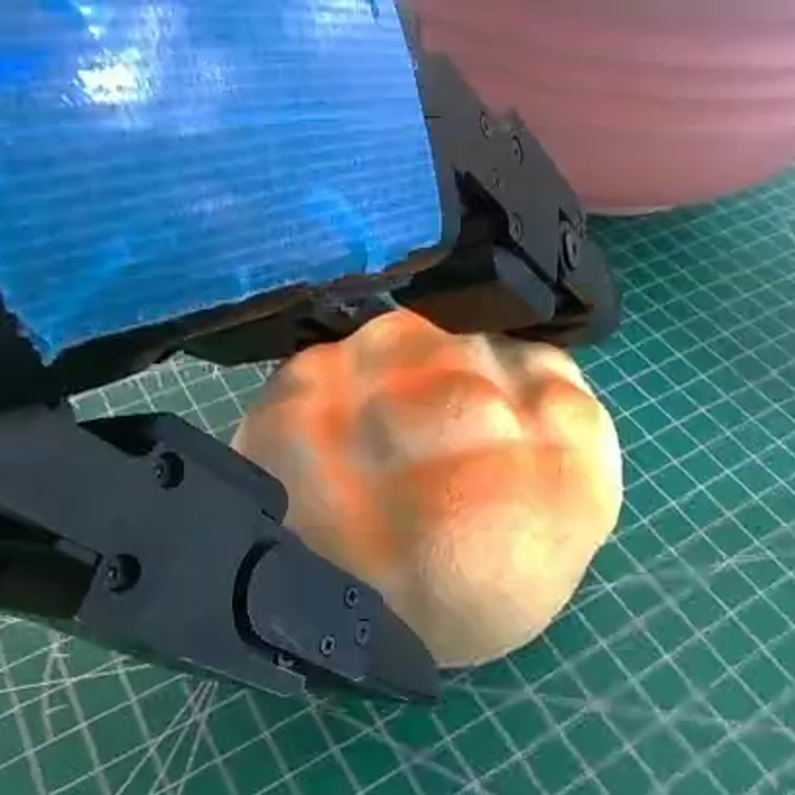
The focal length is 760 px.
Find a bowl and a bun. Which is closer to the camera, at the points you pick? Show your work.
Bowl: at (677, 97), depth ≈ 18.2 cm
Bun: at (436, 472), depth ≈ 12.5 cm
Depths: 12.5 < 18.2
Closer: bun
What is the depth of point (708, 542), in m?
0.178
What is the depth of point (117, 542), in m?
0.074
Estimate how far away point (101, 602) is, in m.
0.073
